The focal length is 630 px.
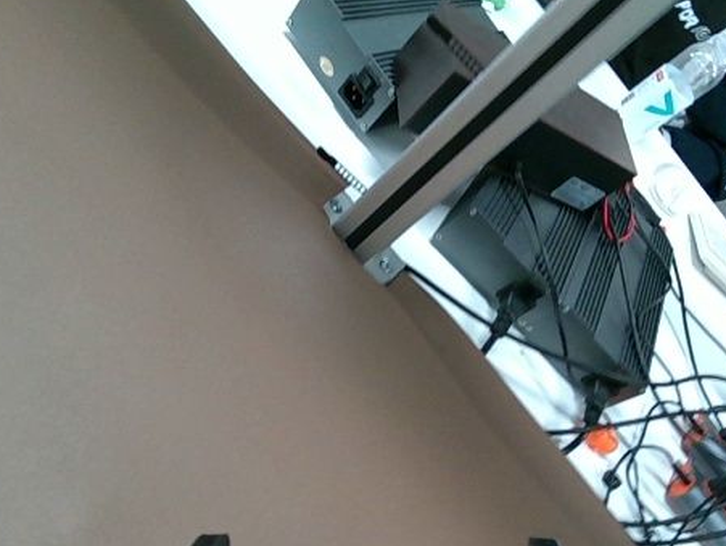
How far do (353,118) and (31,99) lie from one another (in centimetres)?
25.0

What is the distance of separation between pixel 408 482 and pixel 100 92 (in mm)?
328

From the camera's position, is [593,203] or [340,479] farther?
[593,203]

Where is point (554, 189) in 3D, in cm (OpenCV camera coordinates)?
(17.9, -7.8, 57.7)

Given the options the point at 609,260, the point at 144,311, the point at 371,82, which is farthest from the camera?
the point at 609,260

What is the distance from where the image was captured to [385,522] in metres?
0.390

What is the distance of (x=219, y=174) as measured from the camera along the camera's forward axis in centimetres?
45.2

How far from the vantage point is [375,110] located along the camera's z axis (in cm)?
54.6

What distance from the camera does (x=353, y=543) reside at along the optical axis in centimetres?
37.1

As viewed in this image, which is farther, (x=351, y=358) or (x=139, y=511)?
(x=351, y=358)

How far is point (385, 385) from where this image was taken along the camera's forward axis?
0.442 metres

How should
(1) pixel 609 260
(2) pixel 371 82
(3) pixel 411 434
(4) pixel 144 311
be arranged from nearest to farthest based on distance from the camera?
(4) pixel 144 311, (3) pixel 411 434, (2) pixel 371 82, (1) pixel 609 260

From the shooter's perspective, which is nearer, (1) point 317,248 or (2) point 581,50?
(2) point 581,50

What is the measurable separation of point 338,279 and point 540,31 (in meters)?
0.218

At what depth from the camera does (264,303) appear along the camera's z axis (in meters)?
0.420

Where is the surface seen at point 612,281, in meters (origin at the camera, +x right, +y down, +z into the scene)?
(0.240, 0.007, 0.583)

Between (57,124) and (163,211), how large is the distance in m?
0.079

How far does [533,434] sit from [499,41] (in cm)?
32.5

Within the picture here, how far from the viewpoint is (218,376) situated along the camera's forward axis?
0.379 m

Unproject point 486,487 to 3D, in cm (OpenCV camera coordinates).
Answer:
(9.2, 15.9, 44.7)

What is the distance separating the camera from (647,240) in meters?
0.665

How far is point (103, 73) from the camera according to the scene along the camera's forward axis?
0.441 meters

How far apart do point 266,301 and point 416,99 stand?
20.1 cm
